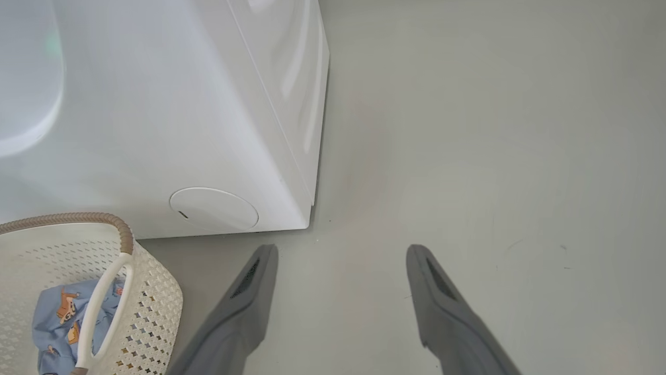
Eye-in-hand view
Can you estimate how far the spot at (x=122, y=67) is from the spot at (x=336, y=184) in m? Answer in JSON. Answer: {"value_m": 0.306}
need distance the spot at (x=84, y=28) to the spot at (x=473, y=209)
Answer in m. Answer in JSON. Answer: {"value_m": 0.426}
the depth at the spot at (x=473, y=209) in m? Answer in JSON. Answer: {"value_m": 0.415}
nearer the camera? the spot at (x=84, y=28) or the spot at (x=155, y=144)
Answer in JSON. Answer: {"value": "spot at (x=84, y=28)"}
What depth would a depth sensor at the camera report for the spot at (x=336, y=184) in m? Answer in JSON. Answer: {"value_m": 0.484}
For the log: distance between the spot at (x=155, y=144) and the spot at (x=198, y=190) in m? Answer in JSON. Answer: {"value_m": 0.079}
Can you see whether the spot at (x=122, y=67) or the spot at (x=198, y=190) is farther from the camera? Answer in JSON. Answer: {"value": "spot at (x=198, y=190)"}
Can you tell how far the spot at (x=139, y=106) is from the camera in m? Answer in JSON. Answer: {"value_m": 0.269}
